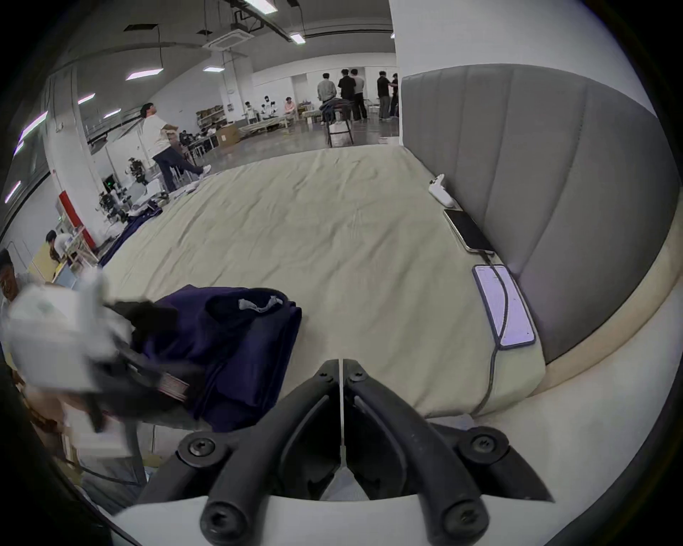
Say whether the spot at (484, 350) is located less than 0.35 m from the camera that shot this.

Yes.

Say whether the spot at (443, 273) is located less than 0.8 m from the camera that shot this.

Yes.

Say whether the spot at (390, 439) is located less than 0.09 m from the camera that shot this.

Yes.

